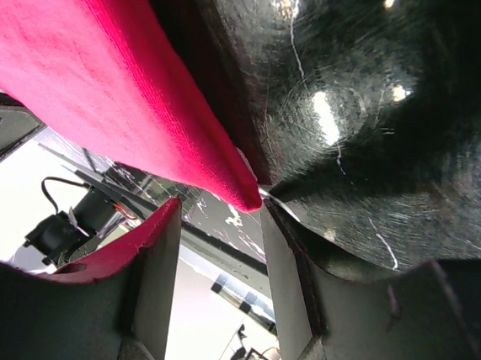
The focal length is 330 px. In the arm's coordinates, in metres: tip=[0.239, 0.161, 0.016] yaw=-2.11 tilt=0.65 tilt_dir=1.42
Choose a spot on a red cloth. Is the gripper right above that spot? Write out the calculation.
Red cloth: at (63, 31)
Going straight down, the gripper lands at: (237, 182)
Gap right in the image ≈ -0.043 m
Gap up in the image ≈ 0.083 m
Image right, in the arm's axes = (cos(yaw), sin(yaw)) = (cos(-2.11), sin(-2.11)) = (-0.513, -0.858)
Image up, in the arm's axes = (-sin(yaw), cos(yaw)) = (0.858, -0.513)
Move = gap right × image right + gap up × image up = -0.043 × (-0.513, -0.858) + 0.083 × (0.858, -0.513) = (0.093, -0.006) m
Goal = tip + move = (0.239, 0.161) + (0.093, -0.006) = (0.332, 0.155) m
Length of the move = √(0.093² + (-0.006)²) = 0.093 m
Lined up (within 0.02 m)? 0.093 ≥ 0.02, so no
